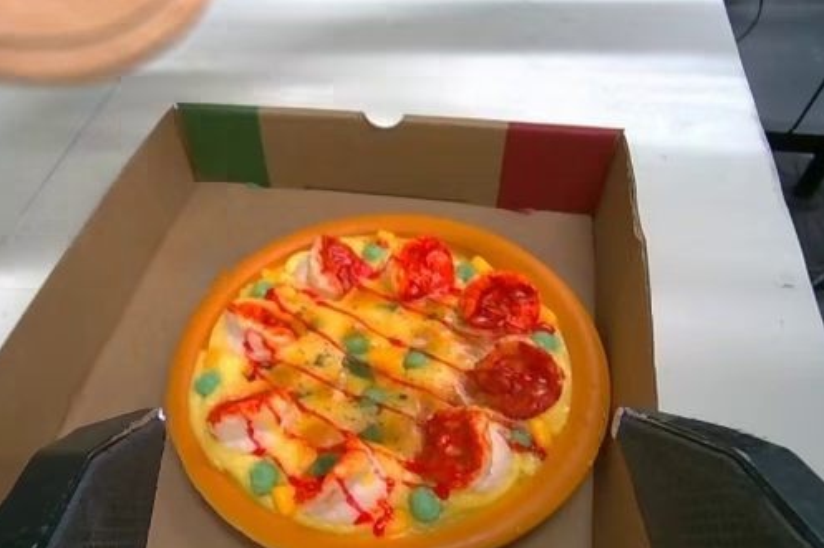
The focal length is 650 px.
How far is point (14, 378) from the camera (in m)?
0.243
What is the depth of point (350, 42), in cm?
43.5
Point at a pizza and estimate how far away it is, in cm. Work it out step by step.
Location: (378, 391)
Endpoints: (215, 321), (548, 451)
Size in pixels = √((548 − 215)² + (451 − 321)²) = 357 px
True size ≈ 13.9 cm
Depth = focal length × true size ÷ size in pixels = 650 × 13.9 ÷ 357 = 25.3 cm
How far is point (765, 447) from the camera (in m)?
0.072
